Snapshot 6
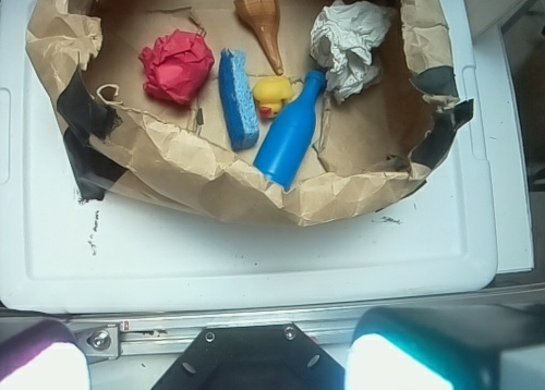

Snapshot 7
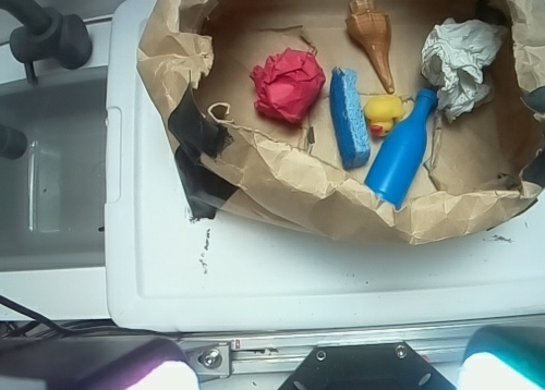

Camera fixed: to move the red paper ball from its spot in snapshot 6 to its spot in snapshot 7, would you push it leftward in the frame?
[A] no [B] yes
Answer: [A]
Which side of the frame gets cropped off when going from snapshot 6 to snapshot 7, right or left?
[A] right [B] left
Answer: [A]
